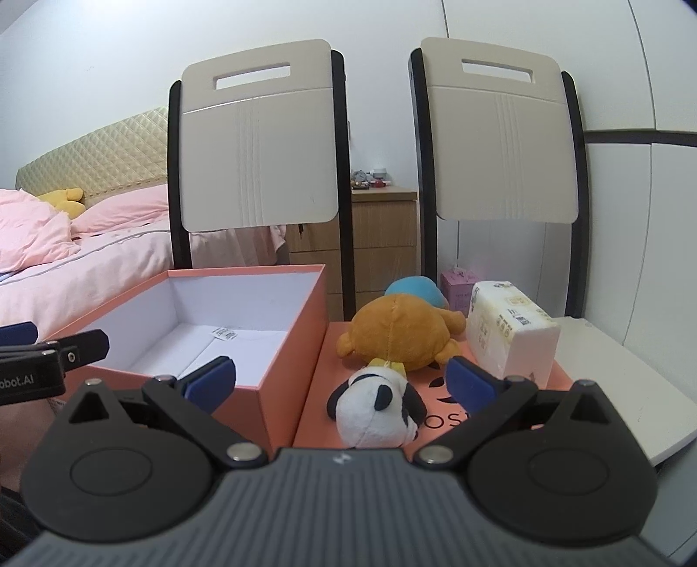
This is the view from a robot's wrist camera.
(1) Moving the panda horizontally to reach the white tissue pack: right or left?
A) right
B) left
Solution: A)
(2) is the panda closer to the camera than the orange plush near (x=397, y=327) or farther? choose one please
A) closer
B) farther
Solution: A)
(3) Where is the panda vertically in the frame compared to the wooden dresser, up or down?
A) down
B) up
Solution: A)
(4) Toward the box near (x=158, y=327): does the white tissue pack go closer to the camera or farther from the camera?
A) closer
B) farther
Solution: B)
